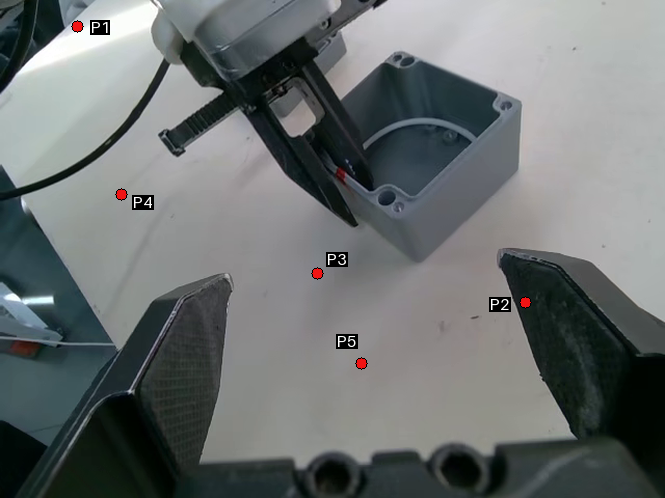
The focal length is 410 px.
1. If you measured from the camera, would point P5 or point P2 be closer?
Point P2
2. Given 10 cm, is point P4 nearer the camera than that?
Nope
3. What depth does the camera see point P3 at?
Roughly 20.6 cm
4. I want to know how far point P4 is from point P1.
Roughly 36.3 cm
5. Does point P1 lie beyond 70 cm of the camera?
Nope
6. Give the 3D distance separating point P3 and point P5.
Roughly 5.1 cm
